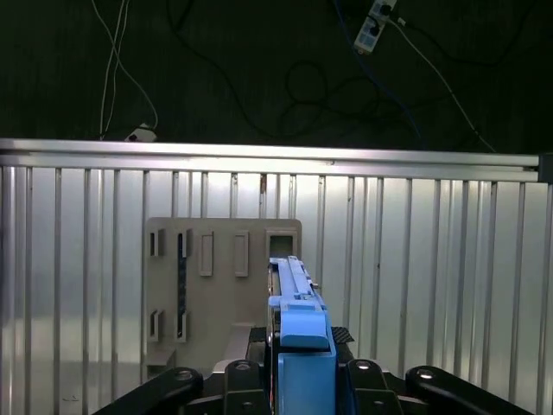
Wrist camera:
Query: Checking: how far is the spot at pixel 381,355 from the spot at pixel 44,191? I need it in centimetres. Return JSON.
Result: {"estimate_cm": 51.2}
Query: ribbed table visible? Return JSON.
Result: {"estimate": true}
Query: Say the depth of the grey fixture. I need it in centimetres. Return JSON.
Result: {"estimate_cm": 45.9}
